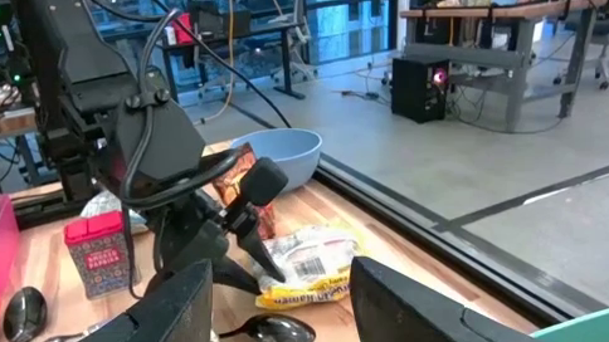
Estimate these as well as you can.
fingers to the packet @ [311, 275] forward along the gripper's pointing direction	27 centimetres.
the packet @ [311, 275] lateral offset from the fingertips	Right 5 centimetres.
